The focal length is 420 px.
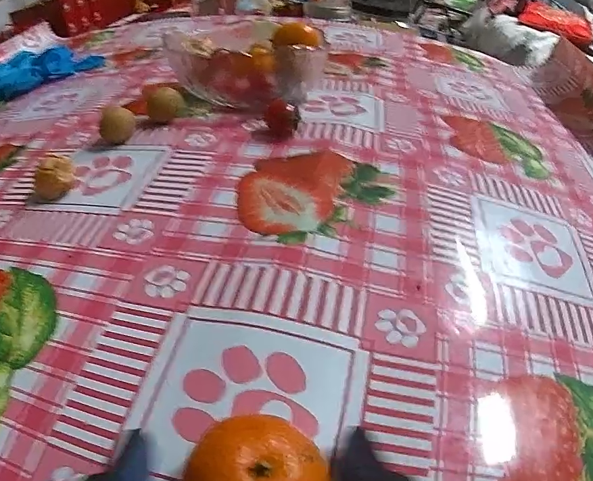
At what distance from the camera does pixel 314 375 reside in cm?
13.9

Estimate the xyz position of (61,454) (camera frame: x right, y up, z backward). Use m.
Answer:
(-0.078, -0.068, -0.108)

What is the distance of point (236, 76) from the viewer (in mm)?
275

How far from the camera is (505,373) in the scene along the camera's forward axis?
0.143 meters

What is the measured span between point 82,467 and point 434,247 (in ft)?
0.579

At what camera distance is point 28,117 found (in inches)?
12.64

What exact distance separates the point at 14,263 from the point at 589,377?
0.279 m

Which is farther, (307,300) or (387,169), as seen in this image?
(387,169)

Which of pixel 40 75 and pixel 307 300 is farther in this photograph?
pixel 40 75

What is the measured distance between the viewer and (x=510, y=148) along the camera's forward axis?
11.55 inches

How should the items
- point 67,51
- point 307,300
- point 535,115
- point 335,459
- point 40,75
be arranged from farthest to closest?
point 67,51 → point 40,75 → point 535,115 → point 307,300 → point 335,459

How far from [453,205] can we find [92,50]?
0.515 meters

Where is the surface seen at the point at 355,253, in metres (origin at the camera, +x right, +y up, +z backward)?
(0.026, -0.005, -0.187)

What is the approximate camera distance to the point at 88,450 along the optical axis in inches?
4.36

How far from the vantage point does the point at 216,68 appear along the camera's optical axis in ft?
0.893

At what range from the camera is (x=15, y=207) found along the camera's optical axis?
213 millimetres

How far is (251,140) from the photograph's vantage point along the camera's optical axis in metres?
0.264

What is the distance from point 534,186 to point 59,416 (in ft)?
0.985

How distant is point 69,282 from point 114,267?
2.2 centimetres

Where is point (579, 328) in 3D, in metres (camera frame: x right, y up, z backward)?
(0.137, -0.033, -0.164)

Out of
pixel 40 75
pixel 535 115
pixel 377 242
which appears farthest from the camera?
pixel 40 75

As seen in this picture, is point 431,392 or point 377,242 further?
point 377,242

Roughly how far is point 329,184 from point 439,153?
95mm
